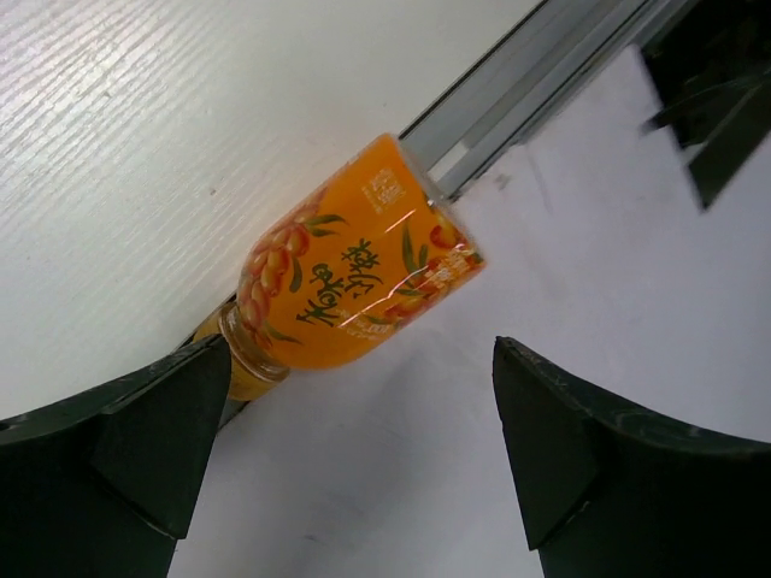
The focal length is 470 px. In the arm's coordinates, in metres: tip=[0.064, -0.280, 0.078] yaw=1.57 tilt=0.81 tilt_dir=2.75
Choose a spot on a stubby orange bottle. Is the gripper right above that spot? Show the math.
Stubby orange bottle: at (370, 252)
Spot straight below the gripper: (345, 336)
Error right in the image ≈ 0.006 m
Error up in the image ≈ 0.030 m
Image right, in the arm's axes = (cos(yaw), sin(yaw)) = (cos(1.57), sin(1.57)) = (0.001, 1.000)
Image up, in the arm's axes = (-sin(yaw), cos(yaw)) = (-1.000, 0.001)
Move = error right · image right + error up · image up = 0.006 · (0.001, 1.000) + 0.030 · (-1.000, 0.001) = (-0.030, 0.006) m
New position = tip + move = (0.064, -0.280) + (-0.030, 0.006) = (0.034, -0.274) m
Length of the move = √((-0.030)² + 0.006²) = 0.031 m
Lined up (within 0.02 m)? 0.031 ≥ 0.02, so no
